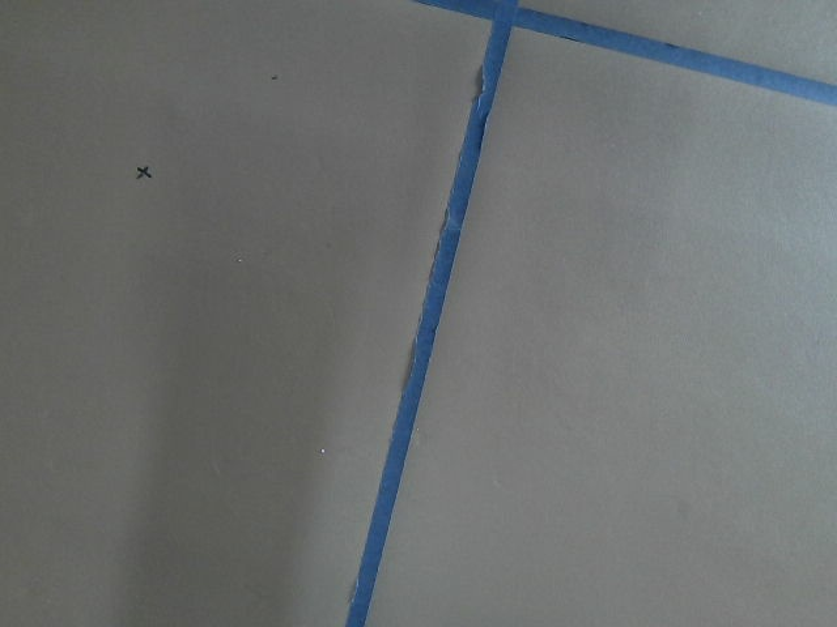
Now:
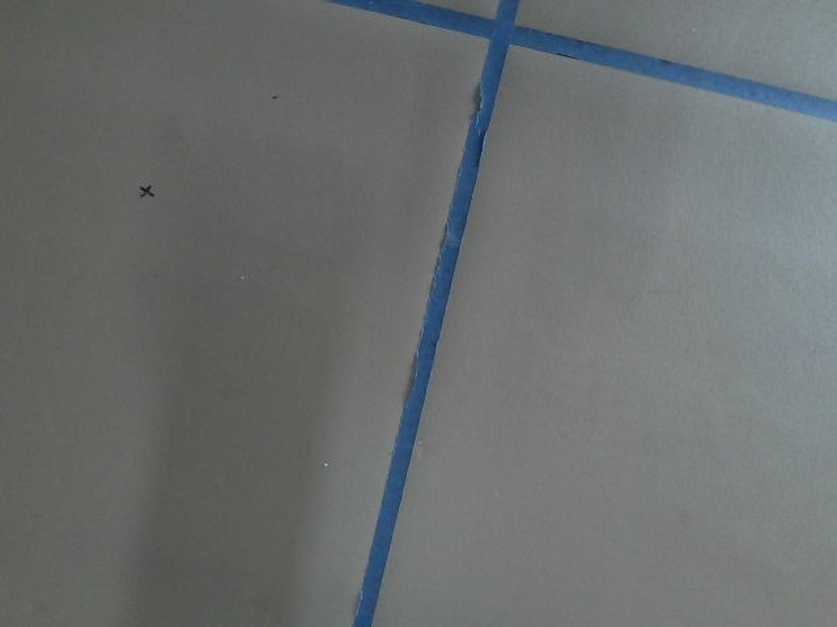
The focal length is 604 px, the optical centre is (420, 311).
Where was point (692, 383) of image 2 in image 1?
[694, 372]
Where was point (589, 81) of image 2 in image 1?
[593, 65]
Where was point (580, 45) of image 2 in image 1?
[584, 27]
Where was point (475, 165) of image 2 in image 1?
[476, 148]
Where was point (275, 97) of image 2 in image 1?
[274, 78]
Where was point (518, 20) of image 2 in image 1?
[522, 1]
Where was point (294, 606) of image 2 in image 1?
[290, 594]
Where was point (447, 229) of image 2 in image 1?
[448, 213]
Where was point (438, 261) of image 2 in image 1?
[438, 246]
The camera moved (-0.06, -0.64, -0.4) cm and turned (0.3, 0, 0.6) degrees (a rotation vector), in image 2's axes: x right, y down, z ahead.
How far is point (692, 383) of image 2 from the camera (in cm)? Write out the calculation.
In image 1: (694, 372)
Lens distortion: small
Corrected for the turn = (694, 372) rotated by (-0.3, 0, -0.6) degrees = (695, 372)
Shift in y = 372 − 383 = -11 px
Pixels from centre = 372 − 311 = 61 px
Depth = (focal length × move down − pixels from centre × move ahead) ÷ shift = (604 × (-0.64) − 61 × (-0.4)) ÷ (-11) = (-386.56 − (-24.4)) ÷ (-11) = -362.16 ÷ (-11) = 32.9 cm
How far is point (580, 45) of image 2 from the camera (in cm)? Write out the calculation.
In image 1: (584, 27)
Lens distortion: small
Corrected for the turn = (584, 27) rotated by (-0.3, 0, -0.6) degrees = (581, 29)
Shift in y = 29 − 45 = -16 px
Pixels from centre = 29 − 311 = -282 px
Depth = (focal length × move down − pixels from centre × move ahead) ÷ shift = (604 × (-0.64) − (-282) × (-0.4)) ÷ (-16) = (-386.56 − 112.8) ÷ (-16) = -499.36 ÷ (-16) = 31.2 cm
